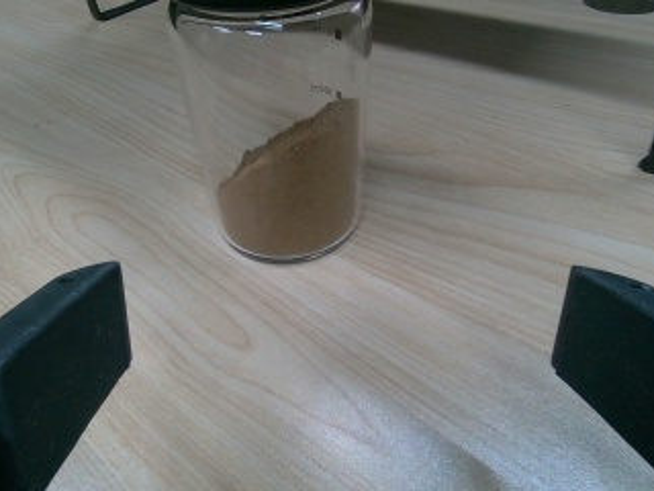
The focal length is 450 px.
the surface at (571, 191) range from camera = 10 inches
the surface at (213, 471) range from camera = 6 inches
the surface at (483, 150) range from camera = 12 inches
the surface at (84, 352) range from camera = 3 inches
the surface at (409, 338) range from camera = 8 inches
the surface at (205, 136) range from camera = 8 inches
